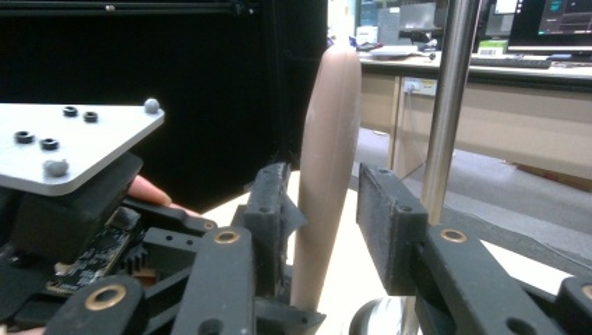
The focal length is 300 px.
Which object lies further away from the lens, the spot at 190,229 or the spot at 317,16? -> the spot at 317,16
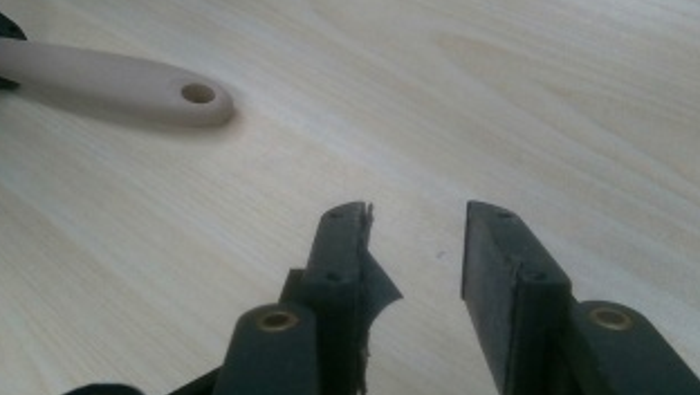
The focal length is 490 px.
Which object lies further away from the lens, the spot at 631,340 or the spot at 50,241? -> the spot at 50,241
